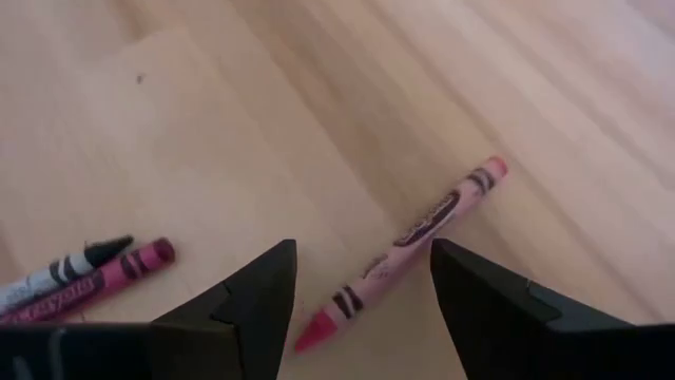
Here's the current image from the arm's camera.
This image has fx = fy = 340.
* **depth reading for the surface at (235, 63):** 0.137 m
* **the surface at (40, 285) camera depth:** 0.105 m
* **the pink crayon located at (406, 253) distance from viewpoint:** 0.114 m
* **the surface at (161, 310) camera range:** 0.109 m
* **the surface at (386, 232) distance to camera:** 0.117 m
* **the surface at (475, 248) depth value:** 0.116 m
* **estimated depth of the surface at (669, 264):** 0.115 m
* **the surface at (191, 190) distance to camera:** 0.121 m
